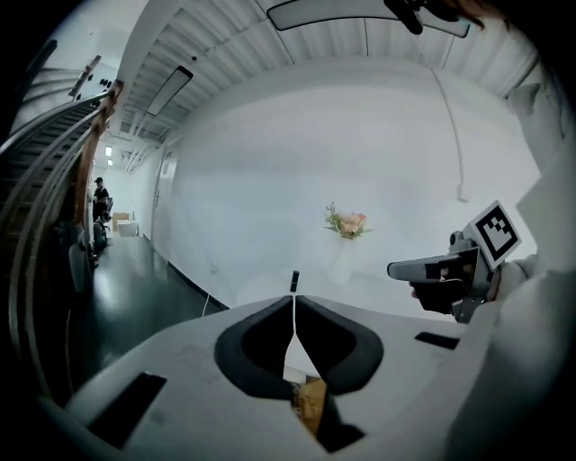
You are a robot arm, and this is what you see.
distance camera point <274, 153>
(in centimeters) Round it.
90 cm.
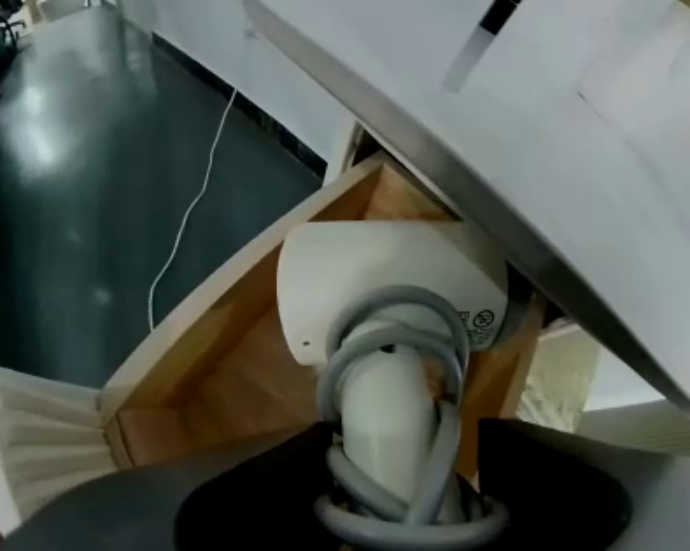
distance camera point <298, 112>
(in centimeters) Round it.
91 cm.
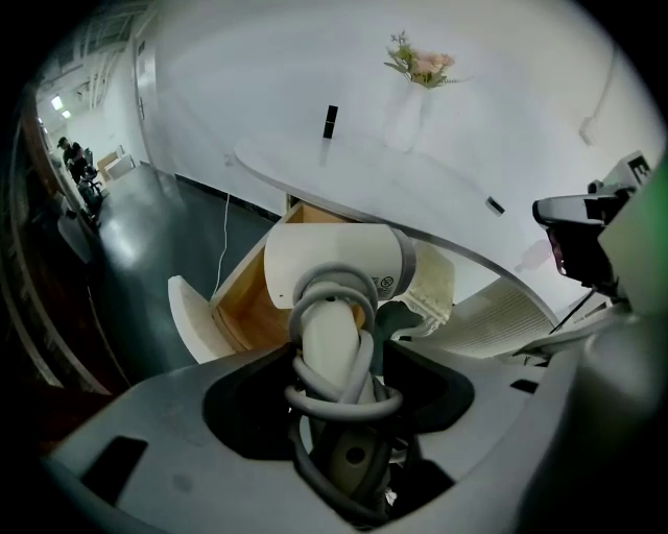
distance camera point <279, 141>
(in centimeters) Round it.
23 cm.
